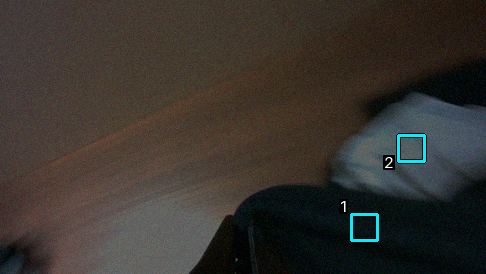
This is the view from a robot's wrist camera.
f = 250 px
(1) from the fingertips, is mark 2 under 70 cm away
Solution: yes
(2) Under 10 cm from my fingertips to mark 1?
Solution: no
